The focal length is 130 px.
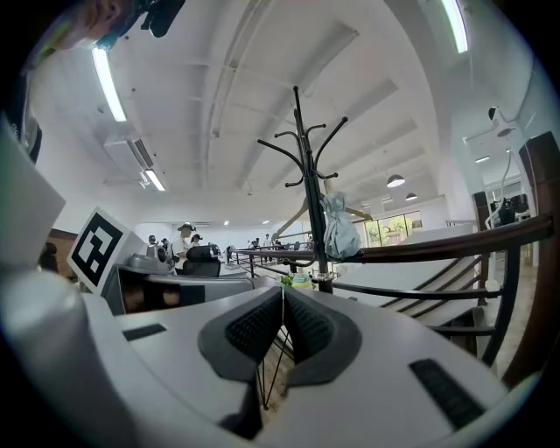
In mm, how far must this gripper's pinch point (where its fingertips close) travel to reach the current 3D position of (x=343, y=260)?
349

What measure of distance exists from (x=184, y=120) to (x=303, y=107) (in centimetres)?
229.3

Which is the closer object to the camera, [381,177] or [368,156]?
[368,156]

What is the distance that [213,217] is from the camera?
452.2 cm

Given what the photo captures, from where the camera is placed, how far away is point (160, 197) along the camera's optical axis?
357.9 centimetres

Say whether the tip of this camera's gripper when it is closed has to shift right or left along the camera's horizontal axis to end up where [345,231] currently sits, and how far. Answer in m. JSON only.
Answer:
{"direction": "right", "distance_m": 0.187}

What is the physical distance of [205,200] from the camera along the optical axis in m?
4.39

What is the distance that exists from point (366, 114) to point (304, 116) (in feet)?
4.58

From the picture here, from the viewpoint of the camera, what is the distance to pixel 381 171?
4.01 m

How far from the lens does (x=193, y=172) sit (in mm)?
3462

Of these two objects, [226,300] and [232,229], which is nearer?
[226,300]

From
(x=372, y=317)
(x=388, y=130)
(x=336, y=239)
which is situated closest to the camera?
(x=372, y=317)

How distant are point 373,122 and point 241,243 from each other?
558.5 centimetres

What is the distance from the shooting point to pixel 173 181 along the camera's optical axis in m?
3.56

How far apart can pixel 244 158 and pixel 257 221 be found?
2.49 m

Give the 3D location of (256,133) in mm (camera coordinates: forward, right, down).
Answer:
(2636, -593, -2032)

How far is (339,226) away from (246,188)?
16.566 ft

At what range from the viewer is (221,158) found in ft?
10.54

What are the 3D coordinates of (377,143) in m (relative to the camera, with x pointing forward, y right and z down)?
(2.954, 2.688, -2.280)

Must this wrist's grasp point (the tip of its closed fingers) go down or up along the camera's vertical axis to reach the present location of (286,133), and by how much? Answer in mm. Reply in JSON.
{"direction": "up", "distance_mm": 496}

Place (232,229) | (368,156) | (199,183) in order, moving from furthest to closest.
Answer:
(232,229)
(199,183)
(368,156)

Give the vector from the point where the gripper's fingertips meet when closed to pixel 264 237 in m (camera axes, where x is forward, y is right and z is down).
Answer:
(5.288, -0.748, 0.544)

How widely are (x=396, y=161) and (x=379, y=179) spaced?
109.9 centimetres

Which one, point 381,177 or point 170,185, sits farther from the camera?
point 381,177

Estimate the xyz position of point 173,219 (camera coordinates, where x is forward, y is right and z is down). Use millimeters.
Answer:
(3872, -3832, -137)

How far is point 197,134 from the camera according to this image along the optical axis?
2.22 m

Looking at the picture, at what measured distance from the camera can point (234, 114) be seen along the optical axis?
2028mm
